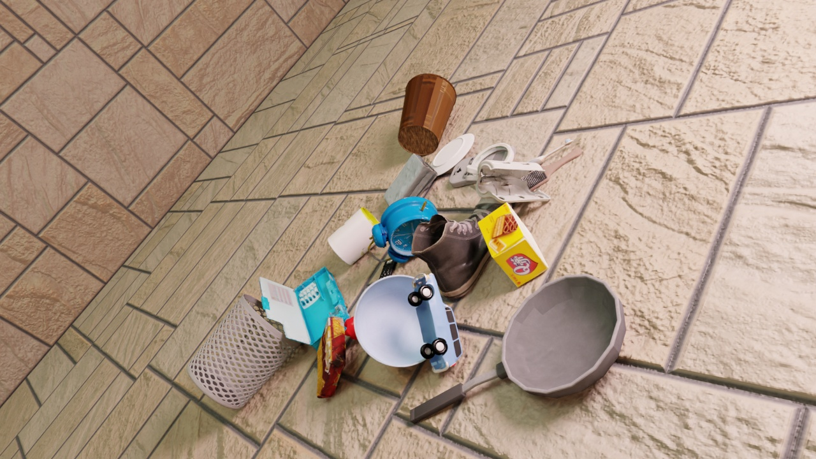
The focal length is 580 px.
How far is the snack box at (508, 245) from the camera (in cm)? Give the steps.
Edge pixels: (488, 214), (534, 278)
Physical size parallel to the image plane ≈ 12.7 cm
Size in the image = √((534 - 488)² + (278 - 214)²) = 79 px
Distance from the camera = focal length · physical size / size in the image = 580 · 12.7 / 79 = 93.2 cm
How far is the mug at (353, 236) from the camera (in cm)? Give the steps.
Edge pixels: (336, 254), (375, 218)
Physical size parallel to the image plane ≈ 11.9 cm
Size in the image = √((375 - 336)² + (254 - 218)²) = 53 px
Distance from the camera = focal length · physical size / size in the image = 580 · 11.9 / 53 = 130.2 cm
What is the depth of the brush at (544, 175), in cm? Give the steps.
Edge pixels: (526, 185), (582, 149)
Physical size parallel to the image plane ≈ 12.2 cm
Size in the image = √((582 - 526)² + (185 - 149)²) = 67 px
Distance from the camera = focal length · physical size / size in the image = 580 · 12.2 / 67 = 105.6 cm
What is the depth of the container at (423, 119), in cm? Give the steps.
Edge pixels: (437, 74), (410, 152)
Physical size parallel to the image plane ≈ 20.3 cm
Size in the image = √((437 - 410)² + (152 - 74)²) = 83 px
Distance from the camera = focal length · physical size / size in the image = 580 · 20.3 / 83 = 141.9 cm
